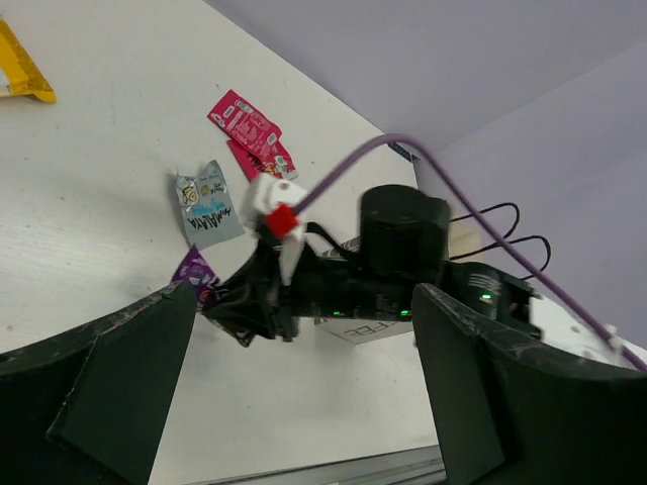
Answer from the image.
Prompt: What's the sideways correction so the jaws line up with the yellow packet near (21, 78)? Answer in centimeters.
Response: Left 28.3 centimetres

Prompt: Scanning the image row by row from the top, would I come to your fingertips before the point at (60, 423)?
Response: Yes

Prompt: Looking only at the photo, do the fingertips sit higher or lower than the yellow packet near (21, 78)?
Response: Lower

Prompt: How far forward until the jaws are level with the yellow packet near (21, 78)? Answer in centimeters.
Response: 28.5 centimetres

